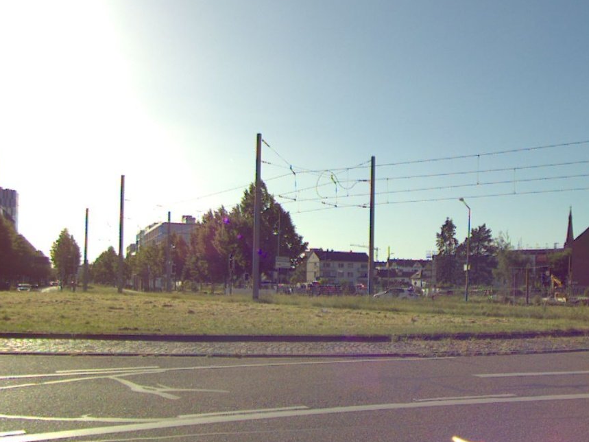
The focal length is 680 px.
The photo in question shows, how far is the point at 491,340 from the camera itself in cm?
1411

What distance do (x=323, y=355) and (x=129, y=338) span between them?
12.1 ft

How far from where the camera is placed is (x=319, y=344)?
40.7 ft

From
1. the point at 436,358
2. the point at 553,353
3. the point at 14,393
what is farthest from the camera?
the point at 553,353

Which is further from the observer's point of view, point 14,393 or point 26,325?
point 26,325

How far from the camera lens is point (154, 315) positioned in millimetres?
16629

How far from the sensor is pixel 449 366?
1038 cm

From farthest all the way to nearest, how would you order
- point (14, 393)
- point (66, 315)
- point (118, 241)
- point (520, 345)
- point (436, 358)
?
point (118, 241), point (66, 315), point (520, 345), point (436, 358), point (14, 393)

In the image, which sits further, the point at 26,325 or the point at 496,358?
the point at 26,325

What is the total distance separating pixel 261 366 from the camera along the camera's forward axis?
32.7 feet

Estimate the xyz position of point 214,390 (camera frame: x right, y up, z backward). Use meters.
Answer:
(-0.94, -1.92, -7.83)

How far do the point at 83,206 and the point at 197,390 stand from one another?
6394 cm

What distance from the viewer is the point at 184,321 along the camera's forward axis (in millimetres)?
14879

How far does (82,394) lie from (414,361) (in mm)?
5664

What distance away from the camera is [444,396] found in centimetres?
790

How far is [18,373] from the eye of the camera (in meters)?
8.77

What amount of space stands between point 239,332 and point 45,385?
19.7ft

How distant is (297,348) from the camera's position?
1191cm

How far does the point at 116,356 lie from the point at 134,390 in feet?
9.74

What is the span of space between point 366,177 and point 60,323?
2972 cm

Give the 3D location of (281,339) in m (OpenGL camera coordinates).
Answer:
(-0.24, -2.18, -12.75)

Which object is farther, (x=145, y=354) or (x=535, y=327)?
(x=535, y=327)

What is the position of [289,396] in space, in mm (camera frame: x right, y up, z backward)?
(-61, -1929, -7619)
